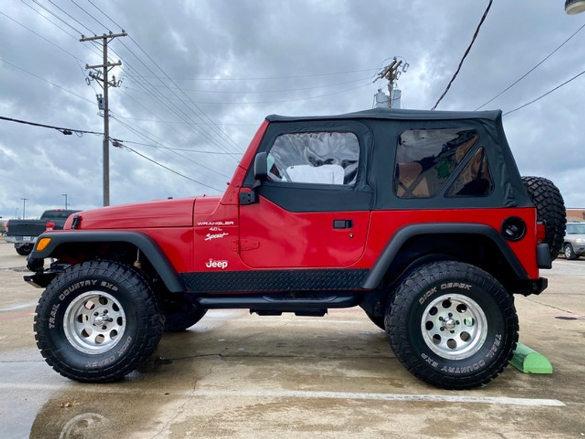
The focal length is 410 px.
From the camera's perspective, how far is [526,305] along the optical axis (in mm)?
7180

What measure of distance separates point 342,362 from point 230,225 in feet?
5.71

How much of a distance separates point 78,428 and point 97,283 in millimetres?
1156

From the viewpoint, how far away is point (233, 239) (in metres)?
3.52

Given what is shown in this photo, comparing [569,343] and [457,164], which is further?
[569,343]

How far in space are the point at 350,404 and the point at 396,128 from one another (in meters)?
2.28

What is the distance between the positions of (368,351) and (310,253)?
1.55 metres

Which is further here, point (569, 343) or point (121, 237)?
point (569, 343)

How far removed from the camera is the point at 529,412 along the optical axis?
2.87 meters

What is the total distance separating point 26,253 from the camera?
1712 centimetres

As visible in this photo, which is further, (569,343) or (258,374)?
(569,343)

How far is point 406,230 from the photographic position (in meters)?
3.34

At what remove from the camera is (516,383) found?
3.44 m

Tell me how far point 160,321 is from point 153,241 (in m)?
0.68

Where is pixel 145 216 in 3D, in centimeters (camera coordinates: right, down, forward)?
(-131, -3, 364)

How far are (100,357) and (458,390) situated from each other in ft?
9.56

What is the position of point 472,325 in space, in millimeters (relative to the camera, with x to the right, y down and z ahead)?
(1481, 874, 3379)

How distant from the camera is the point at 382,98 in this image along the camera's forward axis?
2067cm

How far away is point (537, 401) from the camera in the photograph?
10.1 ft

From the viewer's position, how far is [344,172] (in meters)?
3.62

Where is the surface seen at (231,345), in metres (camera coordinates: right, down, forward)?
(-0.68, 1.40, 4.58)
